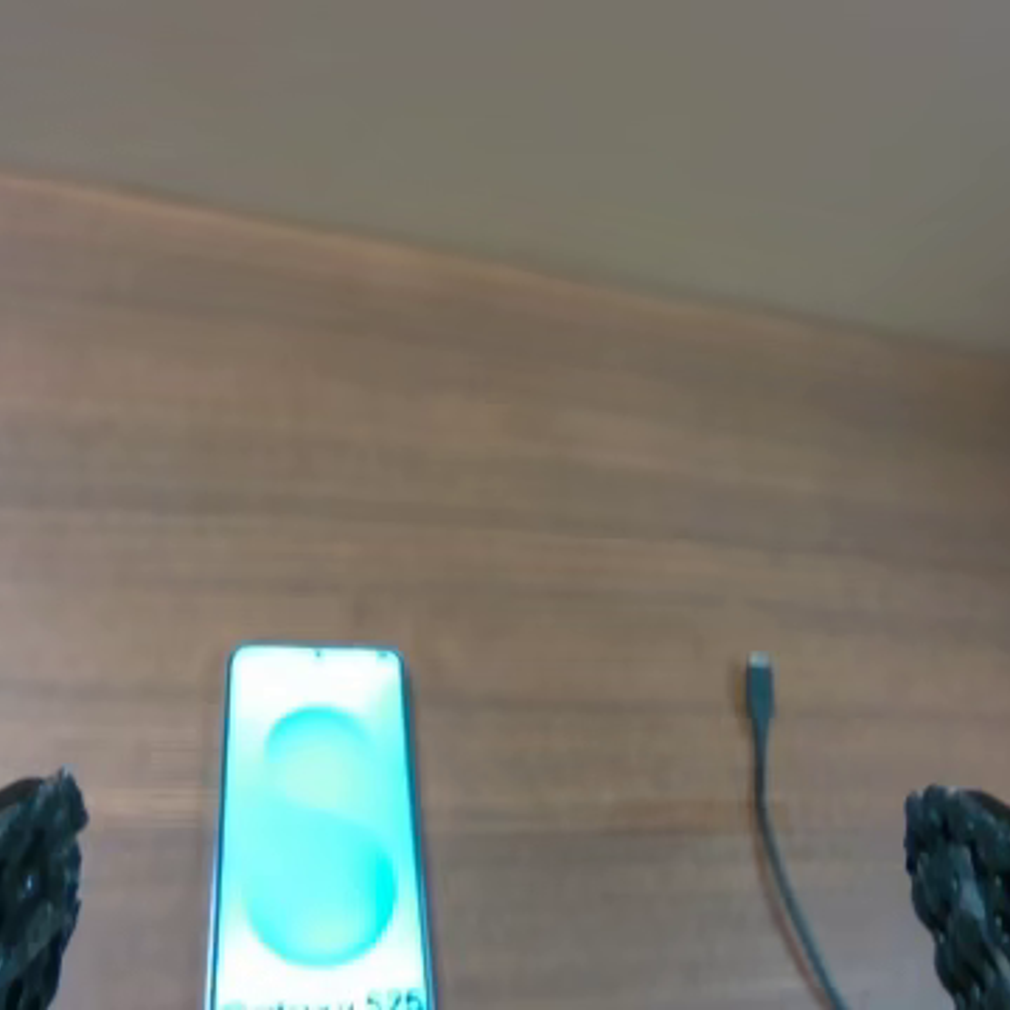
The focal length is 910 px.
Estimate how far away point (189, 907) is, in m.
0.296
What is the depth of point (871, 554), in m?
0.524
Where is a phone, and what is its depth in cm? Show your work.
Position in the image: (321, 910)
Edge pixels: (220, 826), (416, 826)
Size in pixels = 416 - 220 = 196 px
Physical size ≈ 6.8 cm
Distance = focal length * physical size / size in pixels = 910 * 6.8 / 196 = 31.6 cm
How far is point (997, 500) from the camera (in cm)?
60.3
